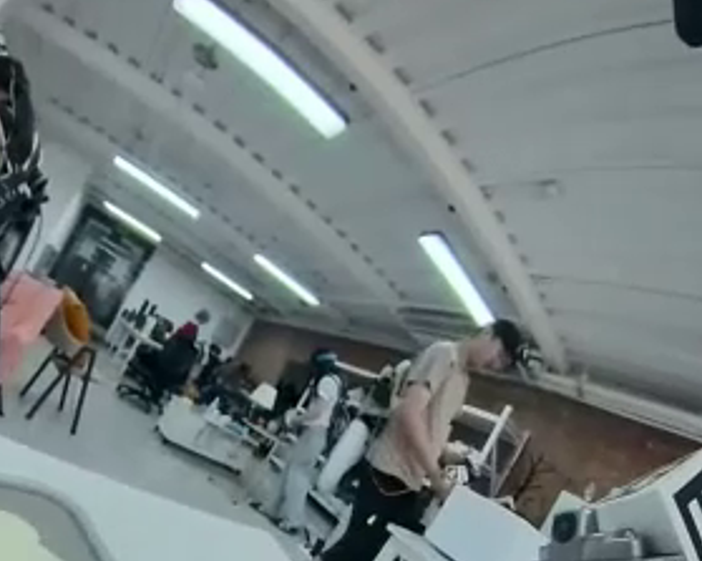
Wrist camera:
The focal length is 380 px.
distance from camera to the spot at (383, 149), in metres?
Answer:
2.950 metres, roughly.
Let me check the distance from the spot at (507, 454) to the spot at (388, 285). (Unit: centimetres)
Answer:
Roughly 231.8 centimetres in a straight line.
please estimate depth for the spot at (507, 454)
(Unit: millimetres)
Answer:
The spot at (507, 454) sits about 3486 millimetres away.
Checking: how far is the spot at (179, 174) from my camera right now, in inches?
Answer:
Maybe 184.6 inches.
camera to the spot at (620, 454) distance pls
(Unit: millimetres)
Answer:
Roughly 3004 millimetres.
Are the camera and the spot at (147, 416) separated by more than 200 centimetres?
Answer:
yes
